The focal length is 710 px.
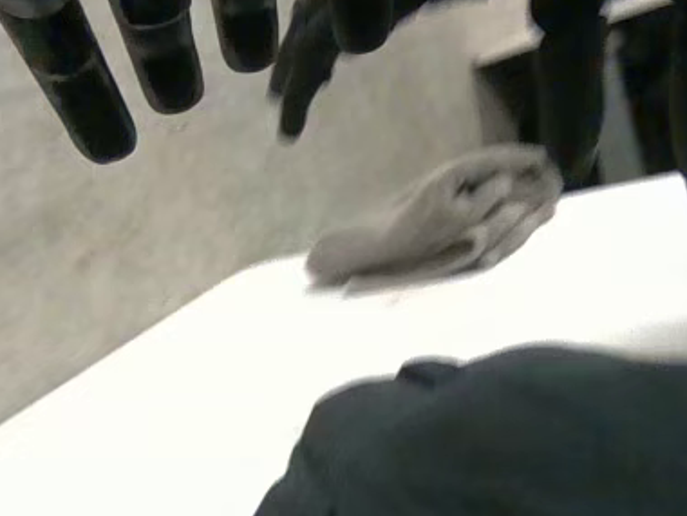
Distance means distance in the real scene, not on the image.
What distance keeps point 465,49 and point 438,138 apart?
0.316m

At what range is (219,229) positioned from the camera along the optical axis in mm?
1009

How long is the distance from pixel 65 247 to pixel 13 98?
16.6 centimetres

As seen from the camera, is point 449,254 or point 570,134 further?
point 449,254

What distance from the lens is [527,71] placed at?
189.8cm

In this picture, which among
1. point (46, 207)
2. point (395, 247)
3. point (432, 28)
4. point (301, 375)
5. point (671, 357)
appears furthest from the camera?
point (432, 28)

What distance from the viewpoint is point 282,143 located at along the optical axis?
3.753 feet

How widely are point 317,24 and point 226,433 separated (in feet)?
0.925

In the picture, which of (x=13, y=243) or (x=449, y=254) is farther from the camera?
(x=13, y=243)

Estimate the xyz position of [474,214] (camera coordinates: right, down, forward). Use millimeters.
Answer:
(111, -36, 600)

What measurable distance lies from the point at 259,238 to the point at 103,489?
0.630 meters

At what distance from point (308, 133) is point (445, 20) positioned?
2.170 ft

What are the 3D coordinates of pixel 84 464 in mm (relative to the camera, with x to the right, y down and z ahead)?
(-192, 153, 524)

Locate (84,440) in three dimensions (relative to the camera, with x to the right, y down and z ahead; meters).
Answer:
(-0.210, 0.148, 0.573)

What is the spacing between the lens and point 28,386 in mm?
753

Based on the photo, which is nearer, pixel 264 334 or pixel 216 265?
pixel 264 334

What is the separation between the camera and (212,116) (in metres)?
1.031

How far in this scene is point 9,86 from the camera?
797mm

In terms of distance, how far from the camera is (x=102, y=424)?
59.9 cm

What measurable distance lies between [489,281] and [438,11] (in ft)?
4.036

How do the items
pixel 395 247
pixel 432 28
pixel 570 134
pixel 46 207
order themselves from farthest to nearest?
pixel 432 28 > pixel 46 207 > pixel 395 247 > pixel 570 134

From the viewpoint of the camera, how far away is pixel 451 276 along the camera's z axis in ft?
2.074

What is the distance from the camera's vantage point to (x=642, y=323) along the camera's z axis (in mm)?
421
